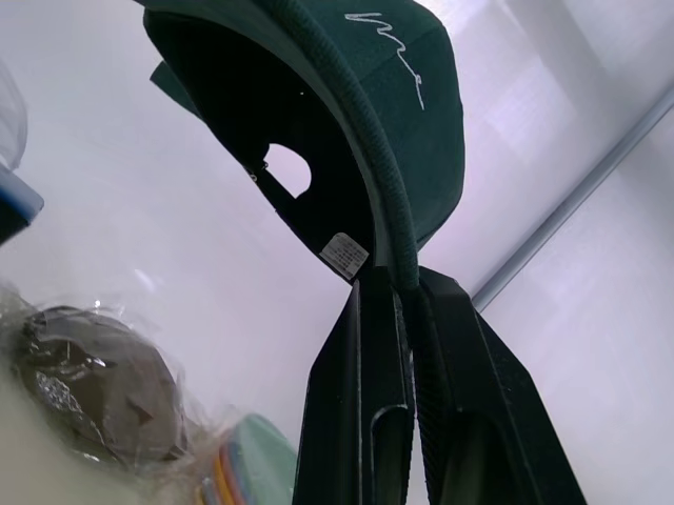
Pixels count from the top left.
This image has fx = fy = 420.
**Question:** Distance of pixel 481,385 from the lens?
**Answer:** 6.3 cm.

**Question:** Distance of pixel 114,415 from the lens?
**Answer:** 43.6 cm.

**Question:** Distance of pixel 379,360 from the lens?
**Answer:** 6.8 cm.

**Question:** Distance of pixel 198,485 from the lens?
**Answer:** 47.3 cm.

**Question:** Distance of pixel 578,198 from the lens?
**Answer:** 81.5 cm.

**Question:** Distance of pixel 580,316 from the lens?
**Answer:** 83.2 cm.

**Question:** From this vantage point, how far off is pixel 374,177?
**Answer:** 8.2 cm.

